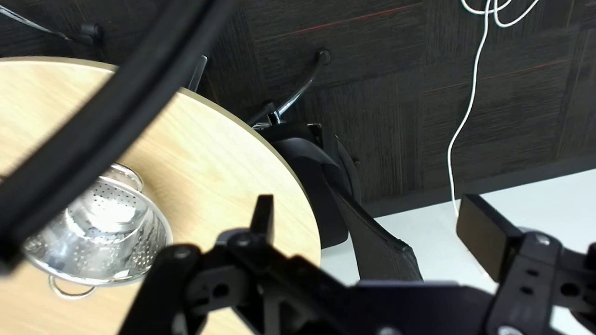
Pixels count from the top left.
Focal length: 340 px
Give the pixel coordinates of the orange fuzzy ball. I can't see the orange fuzzy ball here.
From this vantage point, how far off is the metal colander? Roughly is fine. 2 ft
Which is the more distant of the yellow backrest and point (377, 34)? This photo doesn't show any yellow backrest.
